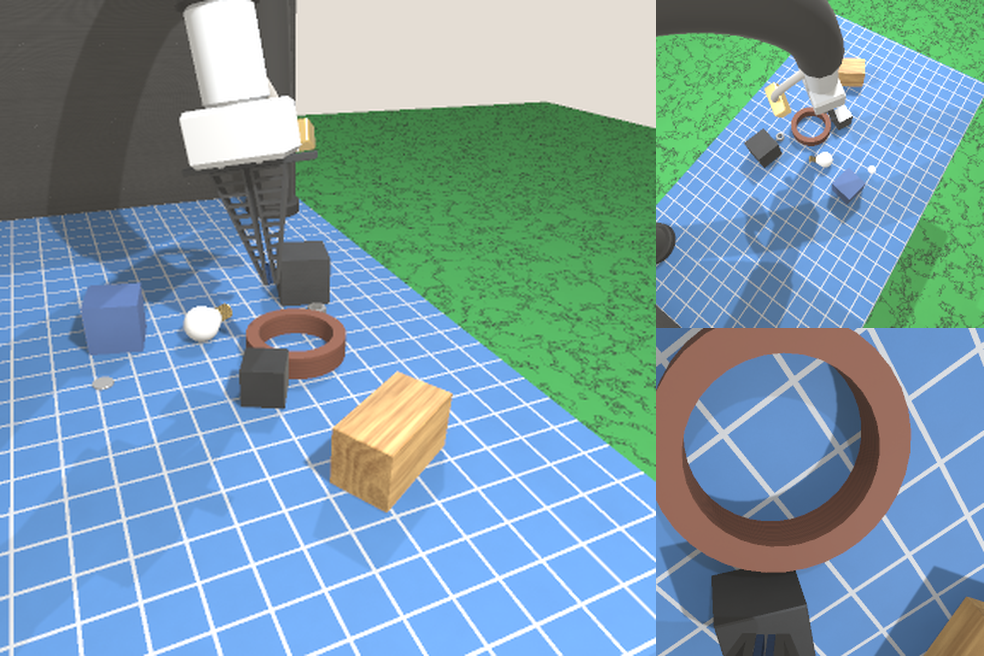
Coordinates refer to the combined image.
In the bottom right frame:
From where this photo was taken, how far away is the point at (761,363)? 18.4 centimetres
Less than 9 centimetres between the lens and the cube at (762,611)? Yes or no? no
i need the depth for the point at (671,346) 17.4 centimetres
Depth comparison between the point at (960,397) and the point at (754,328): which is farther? the point at (960,397)
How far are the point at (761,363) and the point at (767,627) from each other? 10.7 centimetres
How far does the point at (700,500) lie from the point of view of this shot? 18.3 centimetres
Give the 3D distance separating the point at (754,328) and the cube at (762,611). 10.7 centimetres
